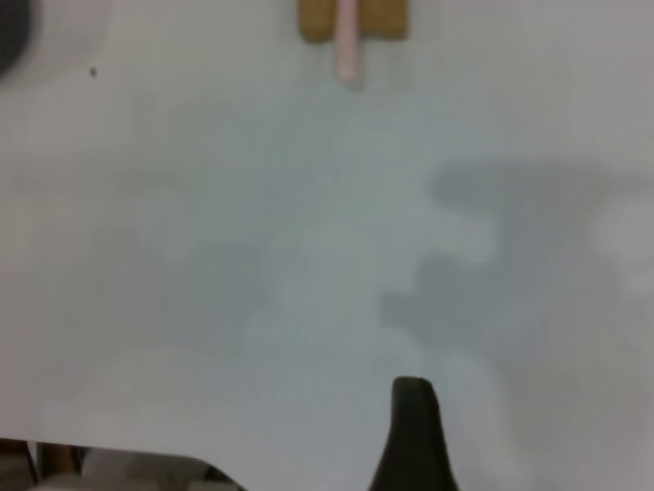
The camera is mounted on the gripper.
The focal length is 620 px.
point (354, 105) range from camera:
374 mm
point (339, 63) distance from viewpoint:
360 mm
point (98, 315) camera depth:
397 mm
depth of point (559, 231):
362 mm
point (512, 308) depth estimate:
366 mm
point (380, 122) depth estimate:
373 mm
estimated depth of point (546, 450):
368 mm
